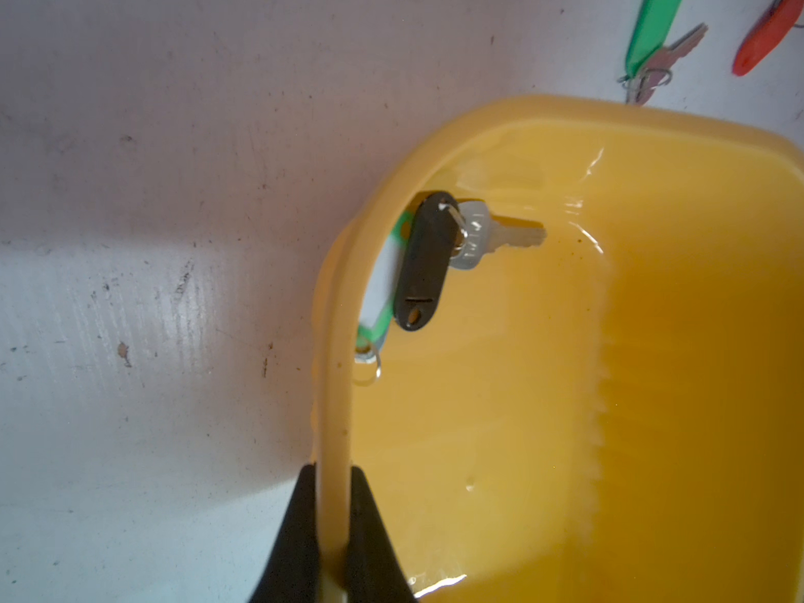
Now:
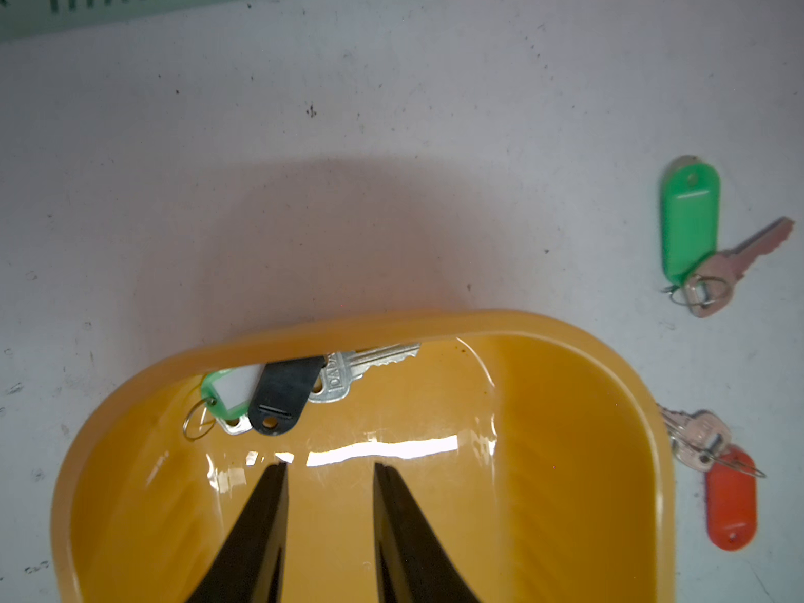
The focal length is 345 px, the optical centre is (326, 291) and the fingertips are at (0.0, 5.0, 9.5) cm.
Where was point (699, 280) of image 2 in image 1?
[646, 71]
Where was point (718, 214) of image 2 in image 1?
[679, 3]
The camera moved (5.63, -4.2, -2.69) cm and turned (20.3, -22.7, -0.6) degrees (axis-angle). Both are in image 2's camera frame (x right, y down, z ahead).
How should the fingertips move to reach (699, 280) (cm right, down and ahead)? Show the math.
Match in image 1: (646, 71)
Lens distortion: small
Corrected for the turn = (646, 71) rotated by (-20.3, 22.7, 0.6) degrees = (937, 142)
Disparity in x = 937 - 699 = 238 px
Pixels from centre = 937 - 326 = 611 px
Depth = (focal length · move right - pixels from centre · move ahead) / disparity = (345 · 5.63 - 611 · (-2.69)) / 238 = (1942.35 - (-1643.59)) / 238 = 3585.94 / 238 = 15.1 cm
Right of the camera = (x - centre x) · depth / focal length = (699 - 326) · 15.1 / 345 = 16.3 cm
Down from the camera = (y - centre y) · depth / focal length = (280 - 291) · 15.1 / 345 = -0.5 cm
Offset = (right, down, depth) - fingertips = (16.3, -0.5, 15.1) - (0.0, 5.0, 9.5) = (16.3, -5.5, 5.6) cm
Between the fingers? no
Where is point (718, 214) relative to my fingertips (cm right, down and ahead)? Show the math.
Match in image 1: (679, 3)
Lens distortion: small
Corrected for the turn = (679, 3) rotated by (-20.3, 22.7, 0.6) degrees = (960, 61)
Disparity in x = 960 - 718 = 242 px
Pixels from centre = 960 - 326 = 634 px
Depth = (focal length · move right - pixels from centre · move ahead) / disparity = (345 · 5.63 - 634 · (-2.69)) / 242 = (1942.35 - (-1705.46)) / 242 = 3647.81 / 242 = 15.1 cm
Right of the camera ≈ 17.2 cm
Down from the camera ≈ -3.2 cm
Offset = (right, down, depth) - fingertips = (17.2, -3.2, 15.1) - (0.0, 5.0, 9.5) = (17.2, -8.2, 5.6) cm
Between the fingers? no
